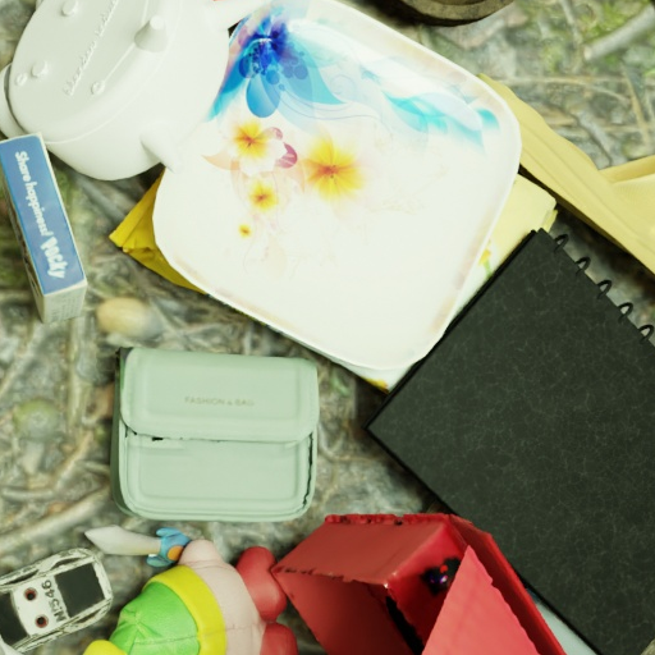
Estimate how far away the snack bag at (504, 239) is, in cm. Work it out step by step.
Endpoints: (108, 237), (550, 228)
Real size ≈ 27.4 cm
Size in the image = √((550 - 108)² + (237 - 228)²) = 442 px
Focal length ≈ 1170 px
Distance from the camera = focal length × real size / size in the image = 1170 × 27.4 / 442 = 72.5 cm
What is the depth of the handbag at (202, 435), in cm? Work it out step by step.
Endpoints: (111, 434), (317, 434)
Real size ≈ 12.5 cm
Size in the image = 317 - 111 = 206 px
Distance from the camera = focal length × real size / size in the image = 1170 × 12.5 / 206 = 71.0 cm
